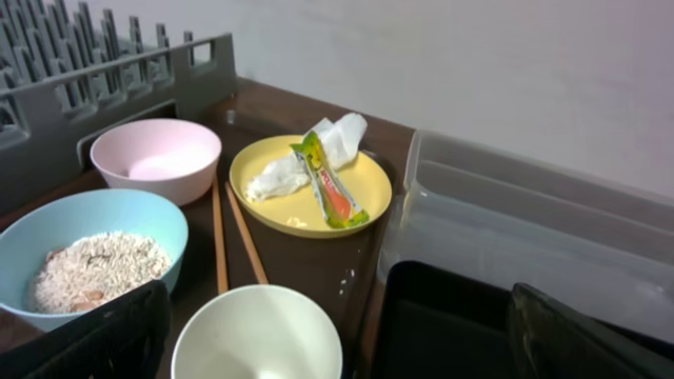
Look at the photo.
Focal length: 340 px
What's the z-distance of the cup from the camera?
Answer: 211mm
